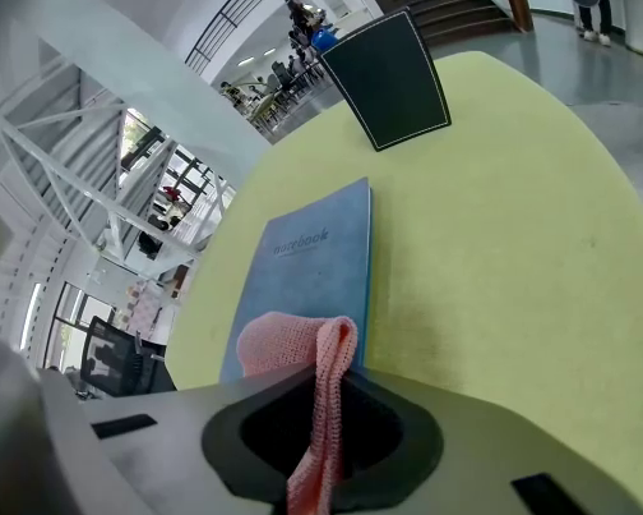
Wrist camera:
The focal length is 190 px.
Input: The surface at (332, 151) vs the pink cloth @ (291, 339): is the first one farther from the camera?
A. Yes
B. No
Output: A.
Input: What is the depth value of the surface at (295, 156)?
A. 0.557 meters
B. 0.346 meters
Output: B.
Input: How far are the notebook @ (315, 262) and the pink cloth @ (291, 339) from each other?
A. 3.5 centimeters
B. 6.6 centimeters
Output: B.
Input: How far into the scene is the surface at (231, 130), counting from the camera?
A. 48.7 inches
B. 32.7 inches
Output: B.
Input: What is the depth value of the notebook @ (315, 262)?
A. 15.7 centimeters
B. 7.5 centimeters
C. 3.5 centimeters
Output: A.
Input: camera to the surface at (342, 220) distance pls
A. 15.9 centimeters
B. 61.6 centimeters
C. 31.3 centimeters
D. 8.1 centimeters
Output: A.
